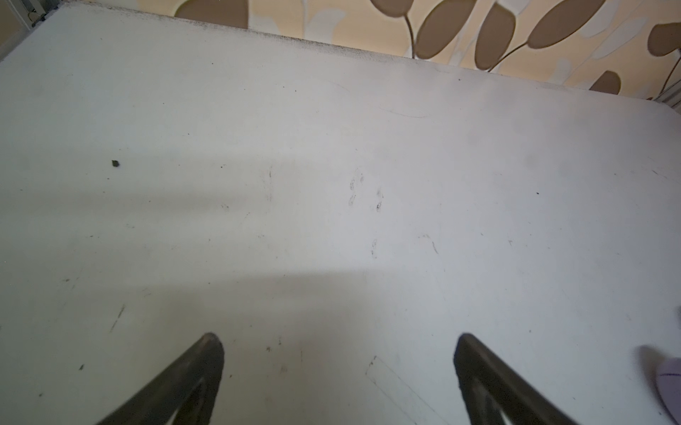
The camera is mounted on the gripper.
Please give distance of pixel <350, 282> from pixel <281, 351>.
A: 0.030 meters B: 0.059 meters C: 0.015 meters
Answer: B: 0.059 meters
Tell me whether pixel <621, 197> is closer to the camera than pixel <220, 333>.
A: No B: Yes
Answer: A: No
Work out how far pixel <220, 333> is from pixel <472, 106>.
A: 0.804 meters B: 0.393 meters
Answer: B: 0.393 meters
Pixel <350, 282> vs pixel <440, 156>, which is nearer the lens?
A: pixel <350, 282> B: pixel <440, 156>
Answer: A: pixel <350, 282>
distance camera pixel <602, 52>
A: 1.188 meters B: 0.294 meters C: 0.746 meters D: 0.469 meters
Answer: D: 0.469 meters
